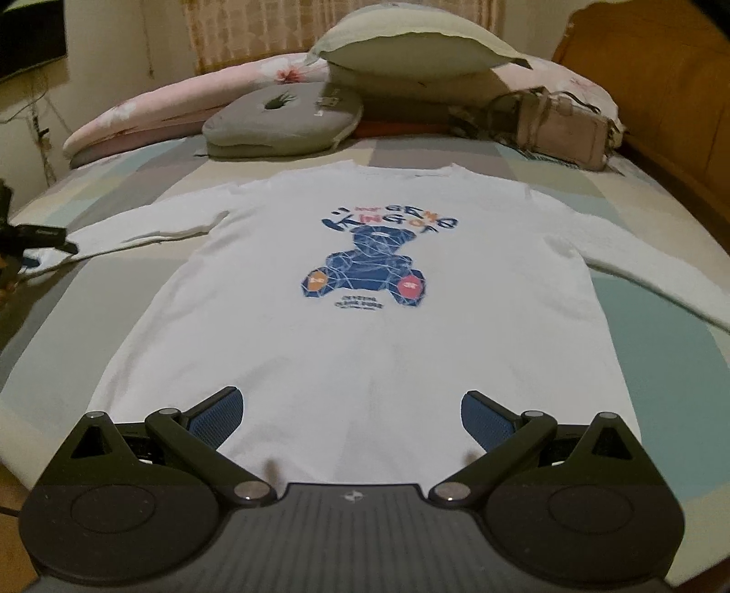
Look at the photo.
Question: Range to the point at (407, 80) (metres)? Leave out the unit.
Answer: 0.631

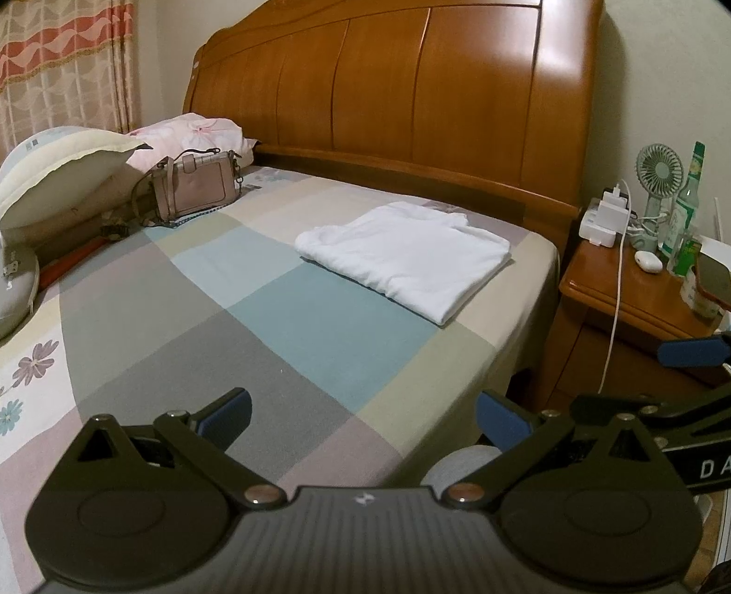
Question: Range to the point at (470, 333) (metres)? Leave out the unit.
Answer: 0.382

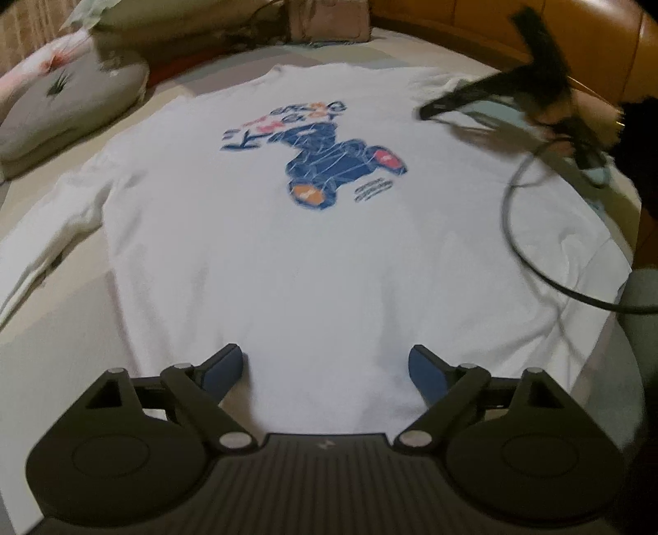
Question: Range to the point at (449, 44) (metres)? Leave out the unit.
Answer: 0.634

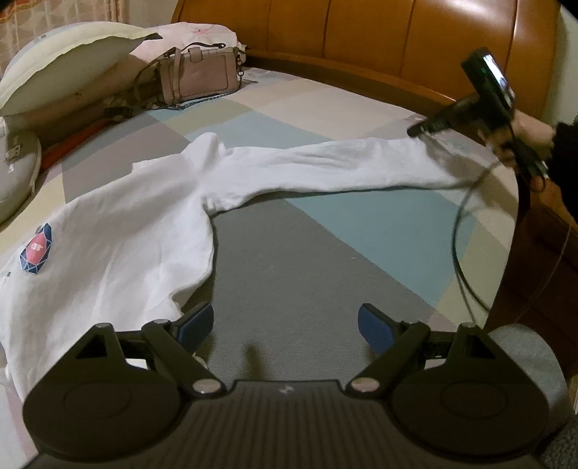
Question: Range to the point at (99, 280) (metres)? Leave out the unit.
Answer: 0.190

